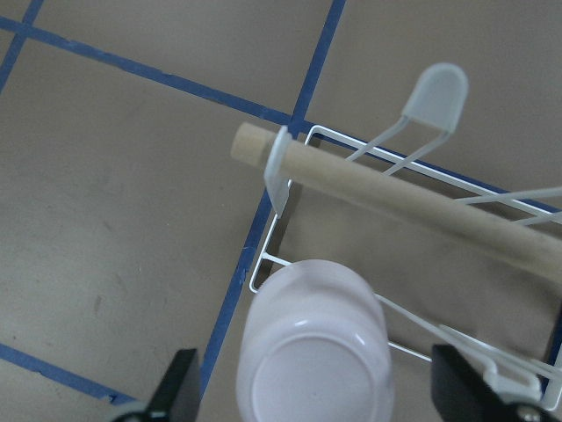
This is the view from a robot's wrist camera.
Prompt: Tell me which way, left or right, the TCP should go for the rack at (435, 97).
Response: My answer: right.

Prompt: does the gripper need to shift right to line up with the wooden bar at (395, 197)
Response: Yes.

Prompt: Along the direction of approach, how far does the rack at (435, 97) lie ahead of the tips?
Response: 6 millimeters or so.

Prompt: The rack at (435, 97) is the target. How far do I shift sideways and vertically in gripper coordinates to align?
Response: Move 46 millimeters right and 101 millimeters up.

